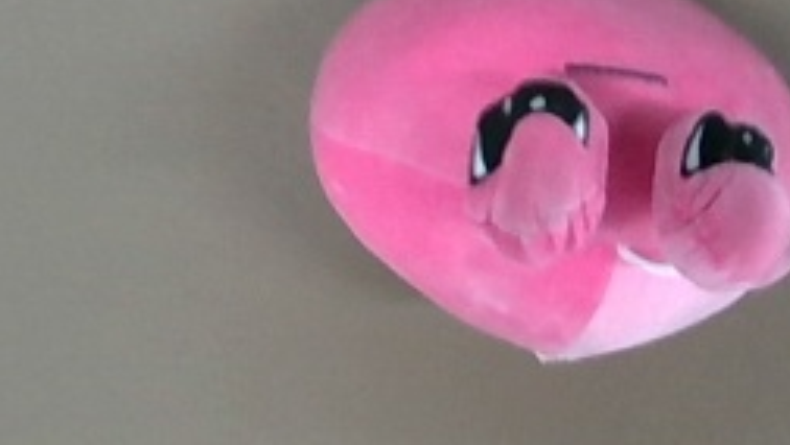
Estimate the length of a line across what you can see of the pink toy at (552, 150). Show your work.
Physical size ≈ 15.9 cm
Edges: (367, 244), (754, 50)
Size in the image = √((754 − 367)² + (244 − 50)²) = 433 px
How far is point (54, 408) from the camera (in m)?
0.570
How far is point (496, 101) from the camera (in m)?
0.387
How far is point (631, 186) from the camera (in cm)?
39.1
